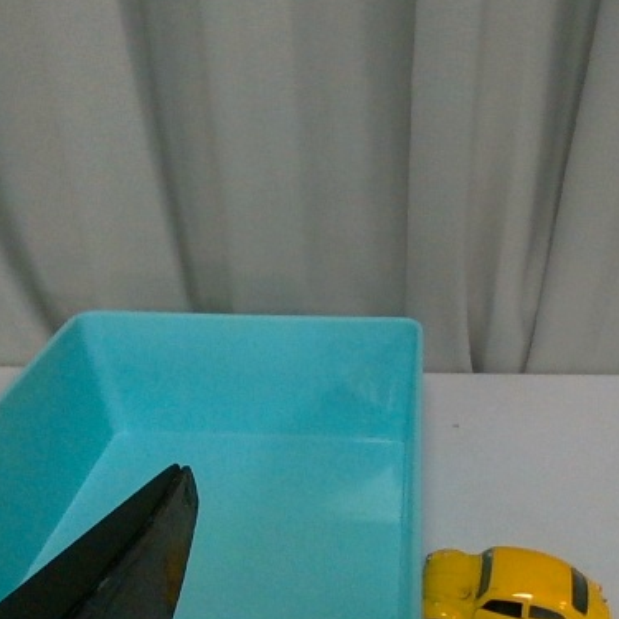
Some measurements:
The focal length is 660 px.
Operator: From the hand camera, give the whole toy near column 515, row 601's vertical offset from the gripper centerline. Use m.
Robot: Down 0.217 metres
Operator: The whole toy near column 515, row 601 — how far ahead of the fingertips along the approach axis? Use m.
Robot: Approximately 0.143 metres
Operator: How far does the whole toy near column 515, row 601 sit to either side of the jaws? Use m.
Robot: Right 0.055 metres
